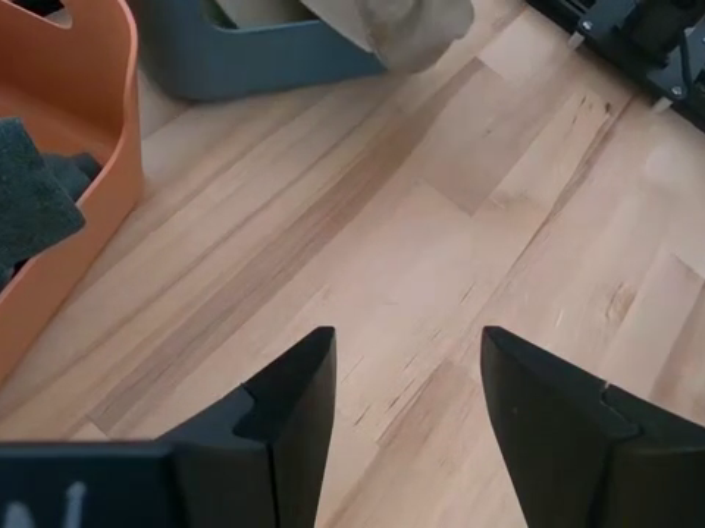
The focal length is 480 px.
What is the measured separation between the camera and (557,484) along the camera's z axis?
2.81 inches

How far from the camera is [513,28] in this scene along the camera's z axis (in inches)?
18.71

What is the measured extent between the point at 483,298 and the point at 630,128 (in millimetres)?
260

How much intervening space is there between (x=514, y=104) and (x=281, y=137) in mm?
219

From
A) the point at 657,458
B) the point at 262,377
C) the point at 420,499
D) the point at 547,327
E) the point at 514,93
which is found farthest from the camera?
the point at 514,93

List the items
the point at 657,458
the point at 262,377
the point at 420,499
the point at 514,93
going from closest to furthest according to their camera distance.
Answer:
the point at 657,458 → the point at 262,377 → the point at 420,499 → the point at 514,93

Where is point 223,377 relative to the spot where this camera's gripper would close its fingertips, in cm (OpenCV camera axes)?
(-8.9, 4.7, 17.3)

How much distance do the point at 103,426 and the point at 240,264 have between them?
0.12 meters

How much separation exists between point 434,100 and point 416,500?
314 mm

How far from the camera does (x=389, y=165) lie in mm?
372

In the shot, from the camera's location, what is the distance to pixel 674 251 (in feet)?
1.30

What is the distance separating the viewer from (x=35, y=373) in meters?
0.26

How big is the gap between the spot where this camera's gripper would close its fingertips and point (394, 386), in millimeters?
200

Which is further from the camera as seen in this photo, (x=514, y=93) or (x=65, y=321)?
(x=514, y=93)

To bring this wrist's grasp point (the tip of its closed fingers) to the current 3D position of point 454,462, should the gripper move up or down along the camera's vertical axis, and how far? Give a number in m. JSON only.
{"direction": "down", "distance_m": 0.102}

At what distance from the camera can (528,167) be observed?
0.40m

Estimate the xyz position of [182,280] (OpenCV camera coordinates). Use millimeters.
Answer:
(-106, 11, 301)

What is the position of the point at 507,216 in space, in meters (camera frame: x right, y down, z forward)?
(0.123, -0.038, 0.375)

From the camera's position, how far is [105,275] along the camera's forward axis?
0.961ft

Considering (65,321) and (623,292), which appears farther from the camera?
(623,292)

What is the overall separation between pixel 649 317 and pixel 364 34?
0.30 m

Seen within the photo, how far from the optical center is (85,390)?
0.27m

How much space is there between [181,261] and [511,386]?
0.26 meters

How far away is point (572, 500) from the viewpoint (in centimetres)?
6.7

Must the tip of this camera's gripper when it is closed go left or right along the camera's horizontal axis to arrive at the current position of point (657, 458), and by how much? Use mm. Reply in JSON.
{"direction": "right", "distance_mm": 19}

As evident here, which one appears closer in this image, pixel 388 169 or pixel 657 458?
pixel 657 458

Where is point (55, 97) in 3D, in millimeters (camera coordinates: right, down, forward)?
(-193, -108, 313)
